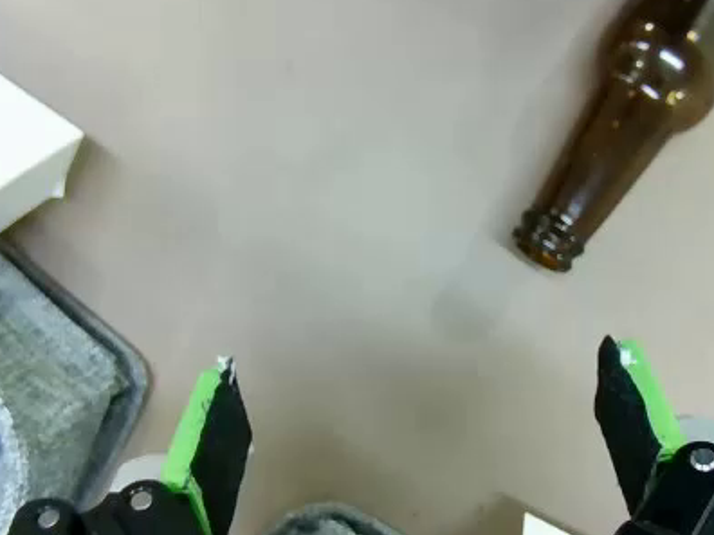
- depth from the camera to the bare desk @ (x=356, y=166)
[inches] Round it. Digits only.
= 10
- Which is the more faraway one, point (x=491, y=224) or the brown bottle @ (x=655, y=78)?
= point (x=491, y=224)
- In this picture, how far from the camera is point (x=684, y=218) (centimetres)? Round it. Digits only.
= 26
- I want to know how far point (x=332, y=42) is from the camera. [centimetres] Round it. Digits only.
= 25
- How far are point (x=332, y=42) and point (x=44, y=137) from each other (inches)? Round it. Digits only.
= 5
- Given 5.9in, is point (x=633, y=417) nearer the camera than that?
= yes
